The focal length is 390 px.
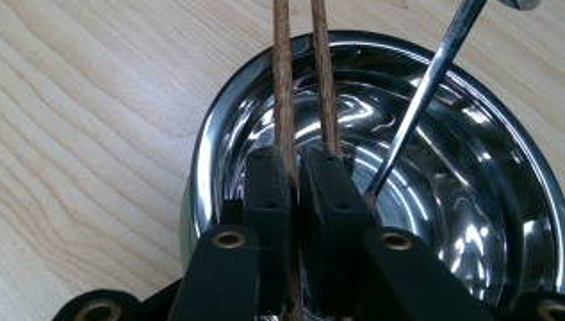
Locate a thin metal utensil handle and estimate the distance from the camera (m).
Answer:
(446,49), 0.159 m

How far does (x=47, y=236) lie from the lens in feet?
0.472

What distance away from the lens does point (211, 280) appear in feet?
0.198

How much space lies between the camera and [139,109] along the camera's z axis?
0.577 ft

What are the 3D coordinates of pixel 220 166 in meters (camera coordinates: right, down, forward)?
(-0.020, 0.002, 0.124)

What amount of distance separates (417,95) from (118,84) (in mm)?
133

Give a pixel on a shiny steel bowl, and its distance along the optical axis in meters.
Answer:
[519, 161], 0.157 meters

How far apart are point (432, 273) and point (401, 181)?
0.124 m

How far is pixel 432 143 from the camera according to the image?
17.4 centimetres

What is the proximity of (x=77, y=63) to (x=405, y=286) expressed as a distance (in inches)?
6.96

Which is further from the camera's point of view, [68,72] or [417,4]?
[417,4]

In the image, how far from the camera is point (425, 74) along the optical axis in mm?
163

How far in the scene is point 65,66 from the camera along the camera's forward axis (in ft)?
0.574

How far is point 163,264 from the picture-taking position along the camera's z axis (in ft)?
0.496

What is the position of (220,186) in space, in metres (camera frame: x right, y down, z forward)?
(-0.020, 0.008, 0.122)

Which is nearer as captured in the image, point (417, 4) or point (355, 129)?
point (355, 129)

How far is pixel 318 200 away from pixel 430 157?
11.1 cm

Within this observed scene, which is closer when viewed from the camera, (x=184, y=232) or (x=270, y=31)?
(x=184, y=232)

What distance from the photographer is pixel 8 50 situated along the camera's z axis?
0.171 metres
